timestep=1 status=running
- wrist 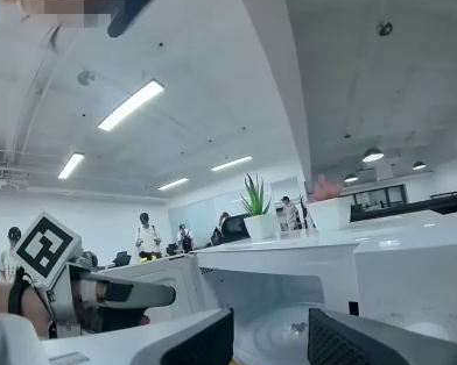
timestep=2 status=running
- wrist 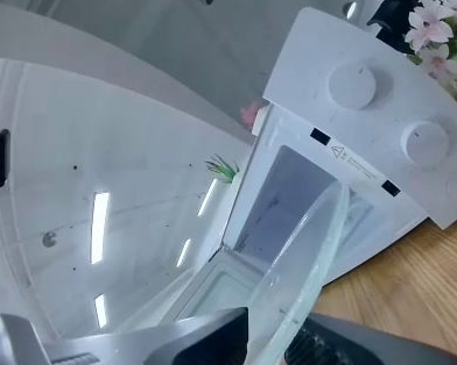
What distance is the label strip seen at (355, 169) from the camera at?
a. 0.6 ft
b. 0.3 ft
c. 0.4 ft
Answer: a
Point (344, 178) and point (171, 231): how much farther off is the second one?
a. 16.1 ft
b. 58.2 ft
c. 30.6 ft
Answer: a
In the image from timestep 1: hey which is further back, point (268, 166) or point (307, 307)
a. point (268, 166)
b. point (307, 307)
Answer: a
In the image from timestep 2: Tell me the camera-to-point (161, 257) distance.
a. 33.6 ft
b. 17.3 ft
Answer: b
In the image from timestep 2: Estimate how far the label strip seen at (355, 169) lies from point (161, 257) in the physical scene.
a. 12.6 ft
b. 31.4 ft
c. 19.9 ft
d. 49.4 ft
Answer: c
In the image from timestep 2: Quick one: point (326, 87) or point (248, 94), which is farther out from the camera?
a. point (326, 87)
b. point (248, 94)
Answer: b
